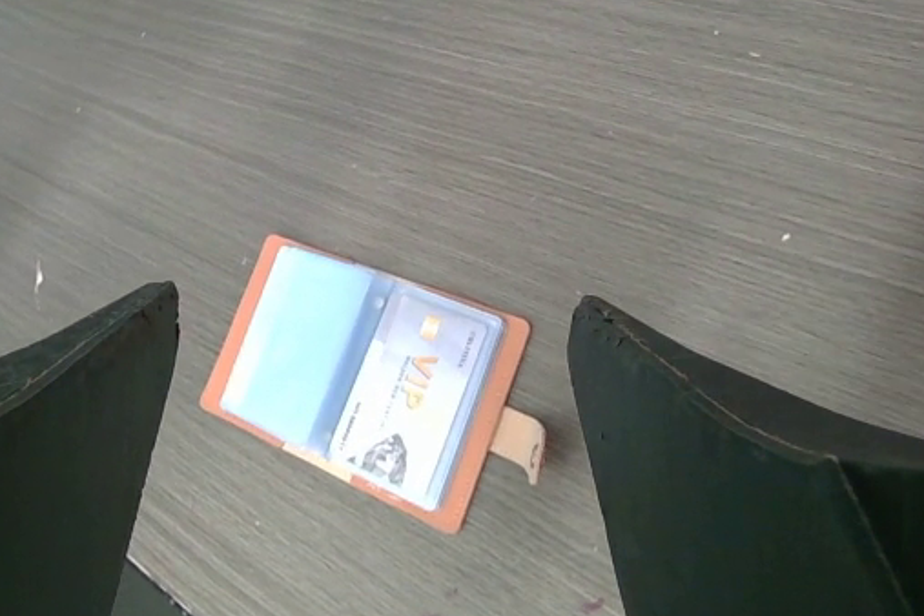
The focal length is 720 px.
Which would you need a bigger bag to carry, the white credit card @ (405, 401) or the card holder @ (356, 369)? The card holder.
Which of the card holder @ (356, 369) or the white credit card @ (405, 401) would need the larger backdrop to be photographed in full? The card holder.
